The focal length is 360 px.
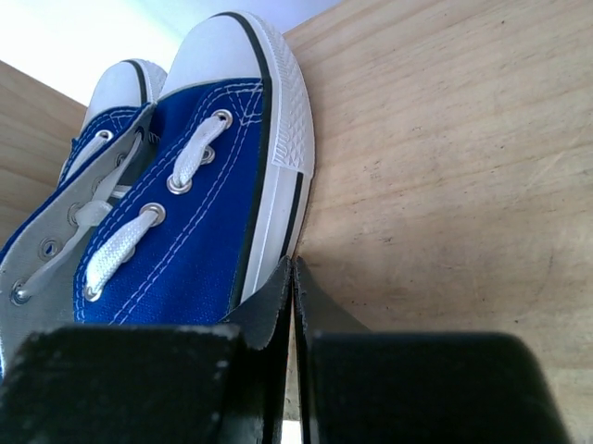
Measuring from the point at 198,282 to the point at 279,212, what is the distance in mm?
40

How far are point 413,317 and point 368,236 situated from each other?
0.035 metres

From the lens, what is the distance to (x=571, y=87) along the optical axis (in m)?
0.117

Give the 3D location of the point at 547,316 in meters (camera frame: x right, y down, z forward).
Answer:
(0.070, 0.027, 0.101)

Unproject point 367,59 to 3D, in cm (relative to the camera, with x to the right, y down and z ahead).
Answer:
(3.4, -7.9, 17.5)

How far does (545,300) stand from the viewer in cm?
10.2

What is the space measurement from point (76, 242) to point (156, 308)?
0.065 meters

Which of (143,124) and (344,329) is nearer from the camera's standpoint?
(344,329)

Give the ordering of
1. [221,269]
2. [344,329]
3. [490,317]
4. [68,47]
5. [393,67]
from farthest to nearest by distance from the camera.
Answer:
[68,47] → [393,67] → [221,269] → [490,317] → [344,329]

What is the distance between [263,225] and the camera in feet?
0.450

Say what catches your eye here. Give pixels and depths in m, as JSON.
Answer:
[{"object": "shoe shelf", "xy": [445, 166], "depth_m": 0.133}, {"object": "blue sneakers", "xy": [185, 222], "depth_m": 0.144}]

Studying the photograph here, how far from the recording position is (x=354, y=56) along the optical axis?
0.181 m

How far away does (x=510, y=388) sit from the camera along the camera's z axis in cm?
3.1

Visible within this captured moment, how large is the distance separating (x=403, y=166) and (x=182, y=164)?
0.294 feet

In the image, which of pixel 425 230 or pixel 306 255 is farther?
pixel 306 255

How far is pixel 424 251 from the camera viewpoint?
0.413 feet

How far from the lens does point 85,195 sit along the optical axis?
17.3 centimetres

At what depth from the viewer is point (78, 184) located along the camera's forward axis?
0.558ft
